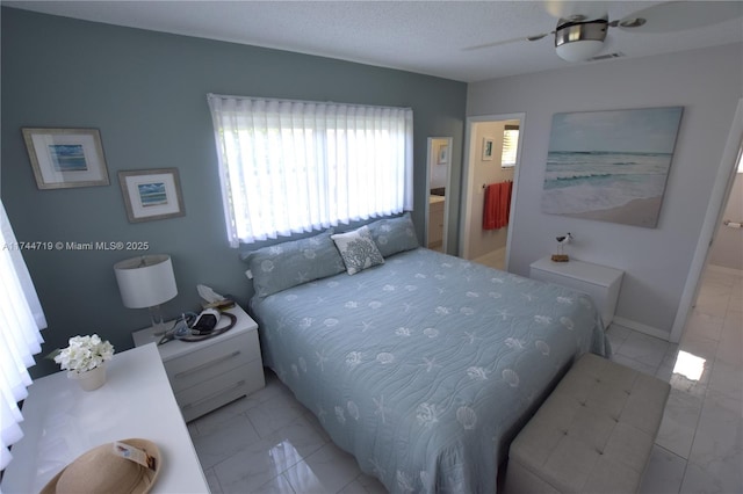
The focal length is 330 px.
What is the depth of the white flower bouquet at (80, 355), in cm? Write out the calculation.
Opposite edges: (55, 362), (111, 344)
Real size ≈ 25.4 cm
Apparent size = √((111 − 55)² + (362 − 344)²) = 59 px
Depth = focal length × real size / apparent size = 330 × 25.4 / 59 = 142.1 cm
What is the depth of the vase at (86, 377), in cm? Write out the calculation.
Opposite edges: (67, 377), (106, 370)
Real size ≈ 17.2 cm
Apparent size = √((106 − 67)² + (377 − 370)²) = 40 px
Depth = focal length × real size / apparent size = 330 × 17.2 / 40 = 141.9 cm
